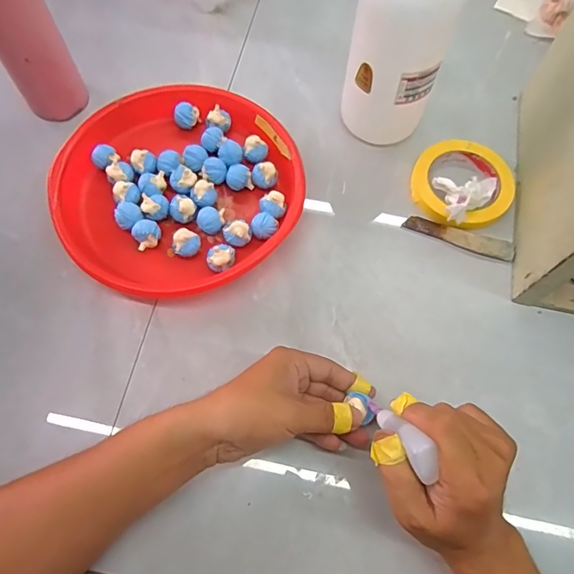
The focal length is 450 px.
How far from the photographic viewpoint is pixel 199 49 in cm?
59.9

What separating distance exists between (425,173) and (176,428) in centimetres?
37.6

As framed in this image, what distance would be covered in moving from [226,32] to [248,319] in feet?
1.32

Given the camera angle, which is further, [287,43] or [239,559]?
[287,43]

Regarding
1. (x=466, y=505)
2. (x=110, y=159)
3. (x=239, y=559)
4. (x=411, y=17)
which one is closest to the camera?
(x=466, y=505)

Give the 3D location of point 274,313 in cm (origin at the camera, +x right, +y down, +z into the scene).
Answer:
(-1.3, 2.7, 45.3)

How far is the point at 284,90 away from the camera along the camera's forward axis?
22.71 inches

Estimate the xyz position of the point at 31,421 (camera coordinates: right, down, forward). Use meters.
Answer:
(-0.232, 0.122, 0.406)

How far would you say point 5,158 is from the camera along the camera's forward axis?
1.639 ft

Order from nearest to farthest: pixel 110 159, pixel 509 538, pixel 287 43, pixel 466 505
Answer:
pixel 466 505 → pixel 509 538 → pixel 110 159 → pixel 287 43

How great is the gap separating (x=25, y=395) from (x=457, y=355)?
0.41 m

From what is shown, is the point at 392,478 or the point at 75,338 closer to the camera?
the point at 392,478

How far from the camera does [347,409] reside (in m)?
0.36

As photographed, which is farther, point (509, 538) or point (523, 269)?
point (523, 269)

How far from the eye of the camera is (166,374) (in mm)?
425

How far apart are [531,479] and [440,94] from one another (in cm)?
44.8

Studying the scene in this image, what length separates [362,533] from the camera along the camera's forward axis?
370mm

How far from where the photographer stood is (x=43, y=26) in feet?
1.50

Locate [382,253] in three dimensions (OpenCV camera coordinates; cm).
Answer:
(10.1, -3.5, 47.8)

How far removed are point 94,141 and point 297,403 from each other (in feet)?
1.21

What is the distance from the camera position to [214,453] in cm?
34.1

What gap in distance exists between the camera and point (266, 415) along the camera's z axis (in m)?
0.33

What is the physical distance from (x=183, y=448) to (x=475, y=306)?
0.31 metres
